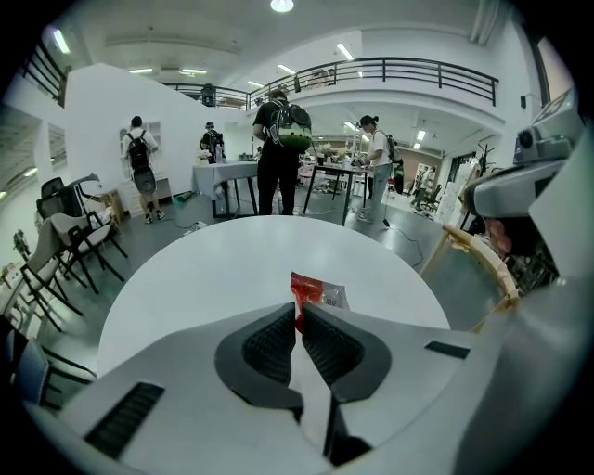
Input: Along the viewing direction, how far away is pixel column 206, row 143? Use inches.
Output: ~107.8 inches
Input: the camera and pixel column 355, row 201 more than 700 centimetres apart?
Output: nope
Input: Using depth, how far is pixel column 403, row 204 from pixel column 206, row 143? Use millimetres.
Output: ~5664 millimetres
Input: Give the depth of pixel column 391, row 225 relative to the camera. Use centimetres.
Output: ~220.1 centimetres
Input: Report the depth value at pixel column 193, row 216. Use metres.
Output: ~2.086 metres
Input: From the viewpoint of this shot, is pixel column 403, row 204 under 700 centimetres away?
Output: yep
